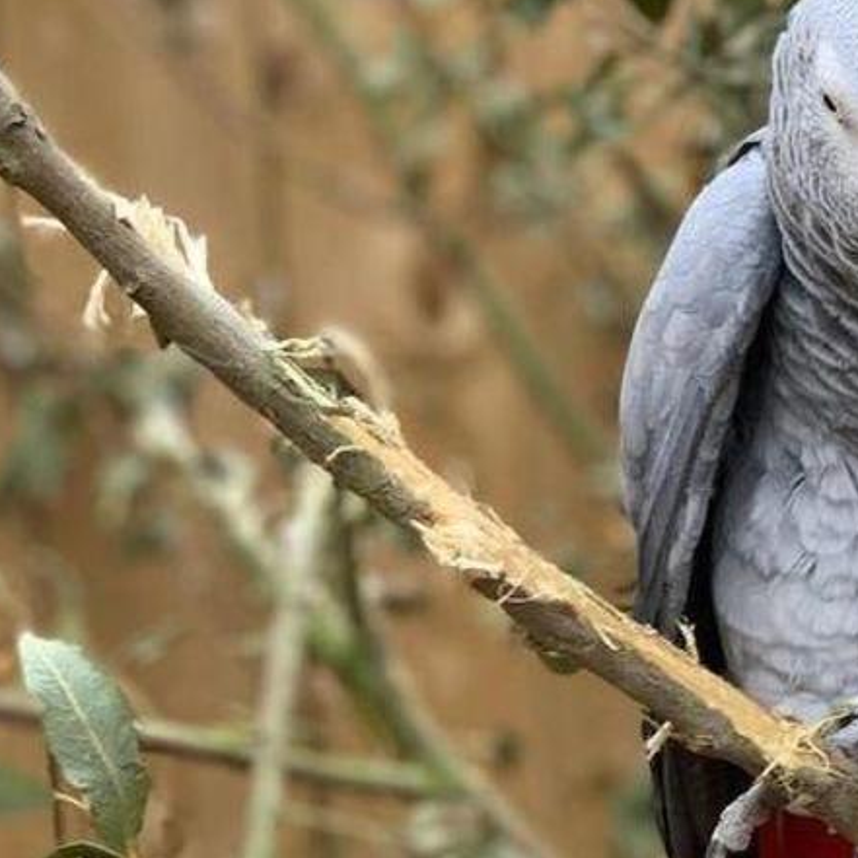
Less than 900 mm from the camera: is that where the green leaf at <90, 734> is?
Yep
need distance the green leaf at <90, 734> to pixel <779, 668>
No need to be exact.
Roughly 121 mm.
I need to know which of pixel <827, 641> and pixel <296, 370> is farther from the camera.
Pixel <827, 641> is further.
